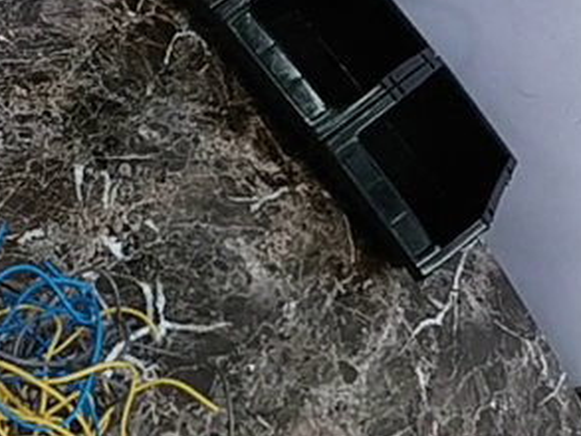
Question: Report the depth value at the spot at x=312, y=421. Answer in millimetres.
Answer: 377 millimetres

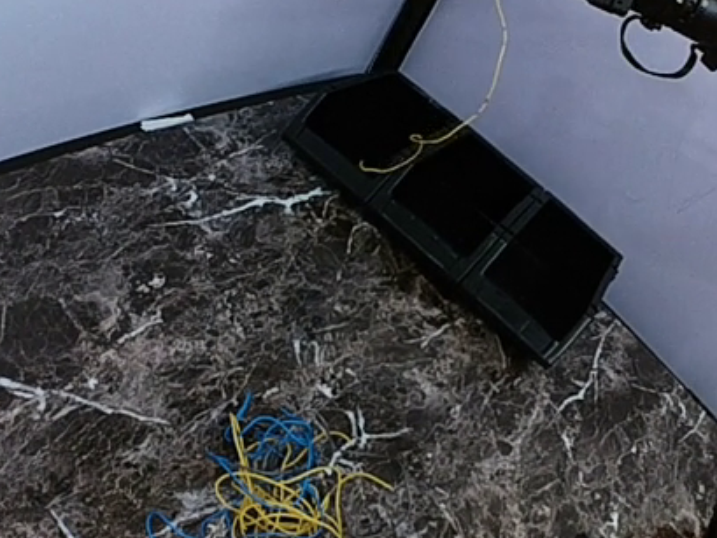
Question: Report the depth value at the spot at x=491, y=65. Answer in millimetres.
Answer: 781 millimetres

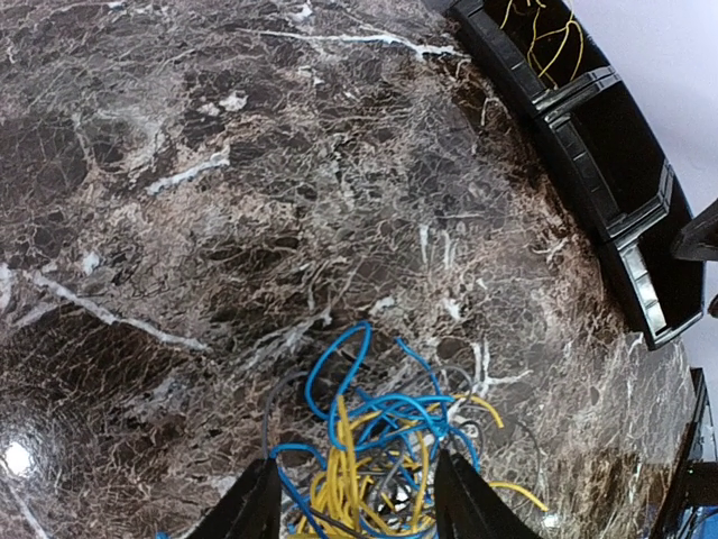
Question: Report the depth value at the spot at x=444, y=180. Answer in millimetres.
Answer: 237 millimetres

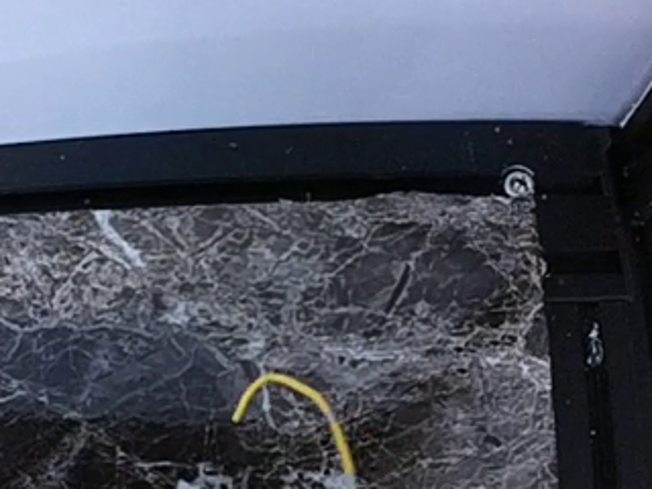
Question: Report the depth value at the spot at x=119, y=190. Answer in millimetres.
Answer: 245 millimetres

